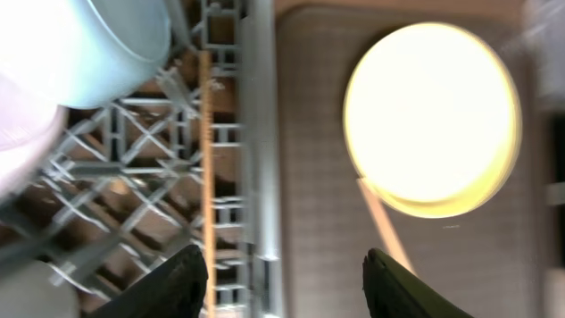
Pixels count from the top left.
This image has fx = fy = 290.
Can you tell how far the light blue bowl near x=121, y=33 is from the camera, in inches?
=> 5.7
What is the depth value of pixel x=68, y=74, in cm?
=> 14.2
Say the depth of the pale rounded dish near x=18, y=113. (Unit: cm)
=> 15.5
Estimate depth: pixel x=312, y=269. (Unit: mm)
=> 267
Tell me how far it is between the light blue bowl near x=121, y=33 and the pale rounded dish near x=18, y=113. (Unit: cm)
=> 7.3
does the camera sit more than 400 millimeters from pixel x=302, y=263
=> no
